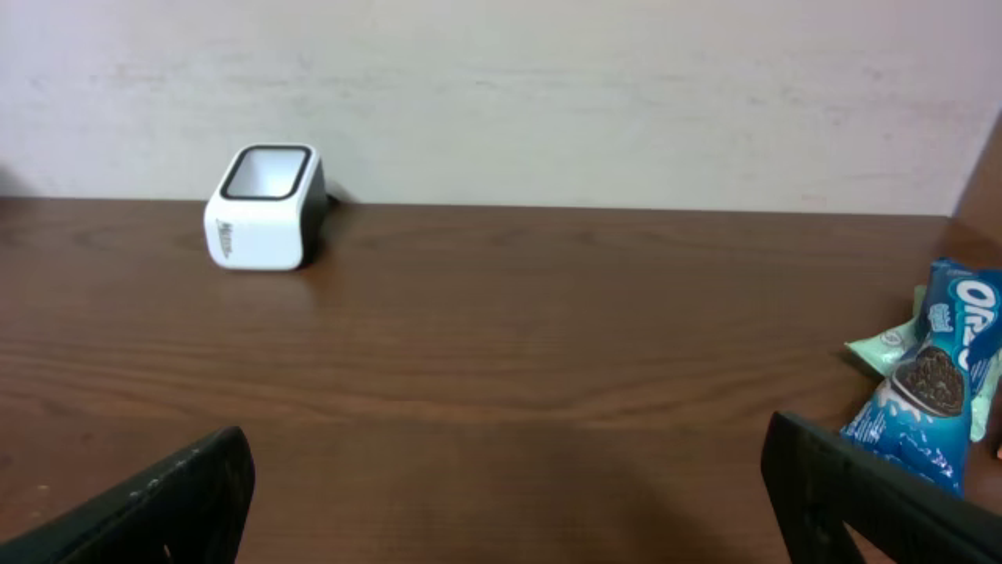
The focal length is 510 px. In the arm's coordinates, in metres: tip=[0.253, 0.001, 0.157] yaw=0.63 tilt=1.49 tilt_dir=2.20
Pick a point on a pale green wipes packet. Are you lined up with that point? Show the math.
Pale green wipes packet: at (882, 350)
Spot straight below the gripper: below the picture
Offset right in the picture ≈ 0.266 m
Offset up in the picture ≈ 0.218 m
Picture right, in the arm's axes = (cos(yaw), sin(yaw)) = (cos(0.63), sin(0.63)) = (0.808, 0.589)
Picture up, in the arm's axes = (-sin(yaw), cos(yaw)) = (-0.589, 0.808)
Move = offset right * picture right + offset up * picture up = 0.266 * (0.808, 0.589) + 0.218 * (-0.589, 0.808) = (0.087, 0.333) m
Target = tip + move = (0.253, 0.001) + (0.087, 0.333) = (0.340, 0.334) m
Distance to move = sqrt(0.087^2 + 0.333^2) = 0.344 m
Lined up (within 0.02 m)? 0.344 >= 0.02, so no
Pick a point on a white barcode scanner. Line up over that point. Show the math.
White barcode scanner: at (266, 209)
Spot straight below the gripper: below the picture
Offset right in the picture ≈ -0.208 m
Offset up in the picture ≈ 0.357 m
Picture right, in the arm's axes = (cos(yaw), sin(yaw)) = (cos(0.63), sin(0.63)) = (0.808, 0.589)
Picture up, in the arm's axes = (-sin(yaw), cos(yaw)) = (-0.589, 0.808)
Move = offset right * picture right + offset up * picture up = -0.208 * (0.808, 0.589) + 0.357 * (-0.589, 0.808) = (-0.378, 0.166) m
Target = tip + move = (0.253, 0.001) + (-0.378, 0.166) = (-0.125, 0.167) m
Distance to move = sqrt((-0.378)^2 + 0.166^2) = 0.413 m
Lined up before moving (within 0.02 m)? 0.413 >= 0.02, so no
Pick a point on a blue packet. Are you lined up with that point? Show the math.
Blue packet: at (910, 425)
Spot straight below the gripper: below the picture
Offset right in the picture ≈ 0.231 m
Offset up in the picture ≈ 0.144 m
Picture right, in the arm's axes = (cos(yaw), sin(yaw)) = (cos(0.63), sin(0.63)) = (0.808, 0.589)
Picture up, in the arm's axes = (-sin(yaw), cos(yaw)) = (-0.589, 0.808)
Move = offset right * picture right + offset up * picture up = 0.231 * (0.808, 0.589) + 0.144 * (-0.589, 0.808) = (0.102, 0.252) m
Target = tip + move = (0.253, 0.001) + (0.102, 0.252) = (0.355, 0.253) m
Distance to move = sqrt(0.102^2 + 0.252^2) = 0.272 m
Lined up (within 0.02 m)? 0.272 >= 0.02, so no
